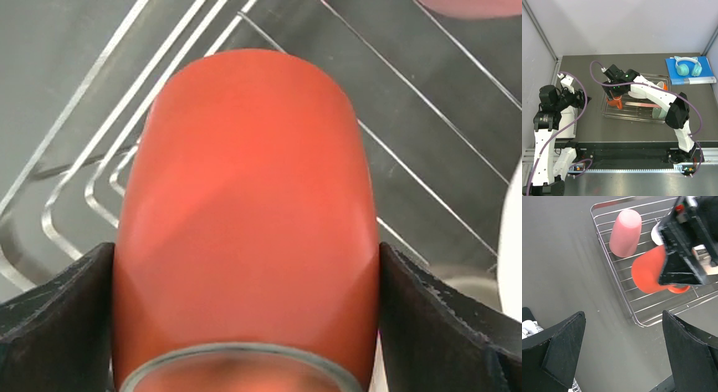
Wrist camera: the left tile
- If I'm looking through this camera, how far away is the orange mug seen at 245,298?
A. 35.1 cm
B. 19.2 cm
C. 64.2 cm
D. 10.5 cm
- D.
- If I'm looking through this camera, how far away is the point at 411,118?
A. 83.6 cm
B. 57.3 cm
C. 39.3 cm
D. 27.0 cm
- D.
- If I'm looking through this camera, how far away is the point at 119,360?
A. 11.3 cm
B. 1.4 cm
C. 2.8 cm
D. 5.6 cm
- A.
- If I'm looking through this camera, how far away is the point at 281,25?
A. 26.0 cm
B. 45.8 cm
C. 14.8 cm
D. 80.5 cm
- A.
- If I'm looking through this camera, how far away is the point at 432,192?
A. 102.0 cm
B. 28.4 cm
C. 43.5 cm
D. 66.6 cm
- B.
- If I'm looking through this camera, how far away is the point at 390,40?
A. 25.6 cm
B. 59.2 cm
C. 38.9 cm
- A.
